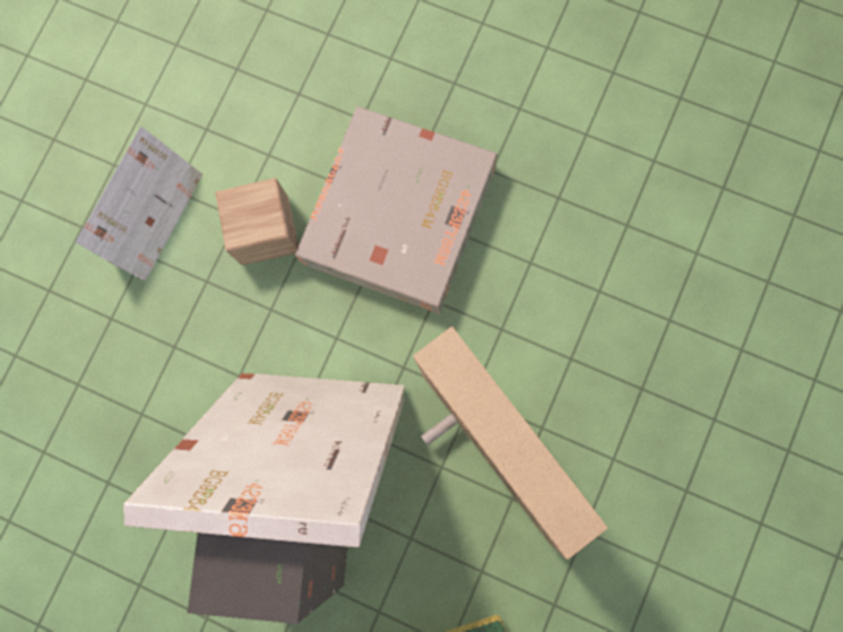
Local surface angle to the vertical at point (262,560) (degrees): 90°
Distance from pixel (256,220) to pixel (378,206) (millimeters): 83 mm
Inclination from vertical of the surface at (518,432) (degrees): 90°
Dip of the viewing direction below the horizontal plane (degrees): 79°
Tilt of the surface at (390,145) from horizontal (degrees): 0°
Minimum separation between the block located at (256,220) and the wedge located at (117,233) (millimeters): 32 mm
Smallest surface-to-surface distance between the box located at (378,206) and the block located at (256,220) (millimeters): 5 mm
